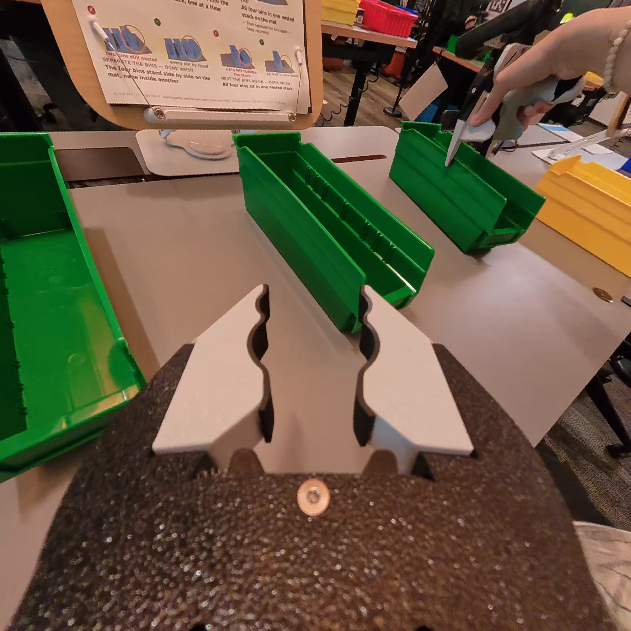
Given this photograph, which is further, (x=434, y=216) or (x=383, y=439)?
(x=434, y=216)

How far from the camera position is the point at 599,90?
3123mm

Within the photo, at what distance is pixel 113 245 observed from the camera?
0.329 meters

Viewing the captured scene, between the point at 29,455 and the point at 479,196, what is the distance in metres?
0.585

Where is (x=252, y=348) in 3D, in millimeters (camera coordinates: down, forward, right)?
(11, 93, -22)

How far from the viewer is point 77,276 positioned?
293 mm

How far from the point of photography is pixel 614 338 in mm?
412

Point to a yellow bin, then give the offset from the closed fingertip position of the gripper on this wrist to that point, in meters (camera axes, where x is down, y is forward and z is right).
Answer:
(587, 211), offset (-0.203, 0.402, 0.570)

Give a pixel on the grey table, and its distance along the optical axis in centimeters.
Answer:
(191, 245), 35.5 centimeters

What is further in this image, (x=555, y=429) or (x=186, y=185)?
(x=555, y=429)

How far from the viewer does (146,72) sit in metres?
0.320

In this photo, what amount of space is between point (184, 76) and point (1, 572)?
0.498 meters

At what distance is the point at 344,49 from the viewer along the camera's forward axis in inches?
63.85

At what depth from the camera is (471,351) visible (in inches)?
13.43

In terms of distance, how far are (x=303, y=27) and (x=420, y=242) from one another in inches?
15.34

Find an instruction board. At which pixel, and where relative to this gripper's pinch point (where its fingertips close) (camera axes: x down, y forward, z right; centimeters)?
(191, 58), offset (-31.4, 18.5, -15.8)

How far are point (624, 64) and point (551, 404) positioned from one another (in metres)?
0.363

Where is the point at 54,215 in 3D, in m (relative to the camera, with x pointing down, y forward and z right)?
(-0.118, 0.312, -0.308)

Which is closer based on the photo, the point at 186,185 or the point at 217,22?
the point at 217,22

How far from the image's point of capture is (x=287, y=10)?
375 millimetres
